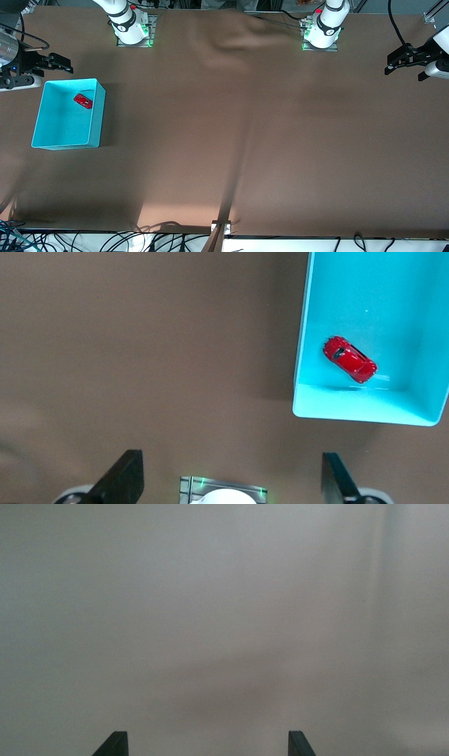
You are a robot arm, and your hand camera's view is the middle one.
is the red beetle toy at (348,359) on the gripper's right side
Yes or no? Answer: Yes.
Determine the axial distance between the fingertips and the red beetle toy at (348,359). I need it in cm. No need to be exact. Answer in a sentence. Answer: Looking down the gripper's axis, the fingertips are behind the red beetle toy at (348,359) by 36 centimetres.
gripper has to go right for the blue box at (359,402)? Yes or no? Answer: Yes.
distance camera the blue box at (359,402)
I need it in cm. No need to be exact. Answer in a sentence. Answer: In this image, the depth of the blue box at (359,402) is roughly 53 centimetres.
